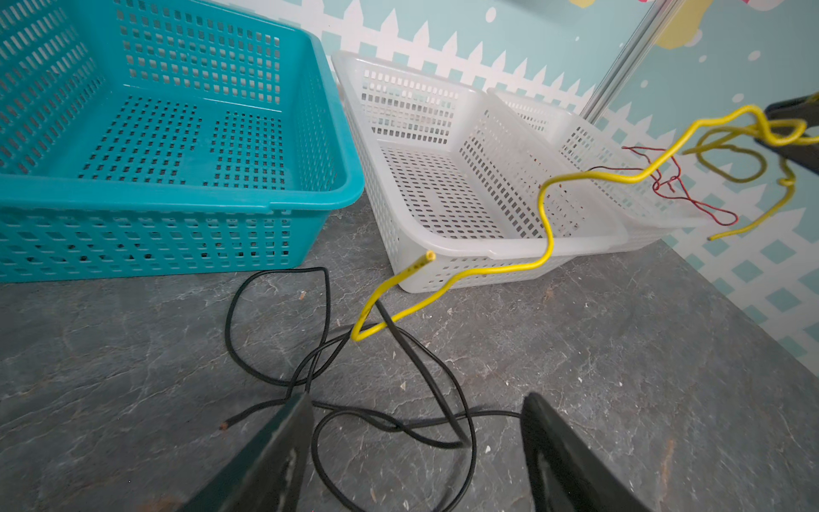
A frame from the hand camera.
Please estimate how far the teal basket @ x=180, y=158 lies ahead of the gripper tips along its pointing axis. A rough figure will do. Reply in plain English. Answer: The approach-axis offset between the TCP and the teal basket is 10 inches.
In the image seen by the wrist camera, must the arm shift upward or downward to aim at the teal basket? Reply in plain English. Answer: In the wrist camera image, pointing straight at the teal basket requires the gripper to move up.
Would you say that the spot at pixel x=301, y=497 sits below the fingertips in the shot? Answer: Yes.
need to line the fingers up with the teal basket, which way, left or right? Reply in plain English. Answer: For alignment with the teal basket, the direction of travel is left.
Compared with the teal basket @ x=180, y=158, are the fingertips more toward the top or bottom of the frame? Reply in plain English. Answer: The fingertips are closer to the bottom edge than the teal basket @ x=180, y=158.
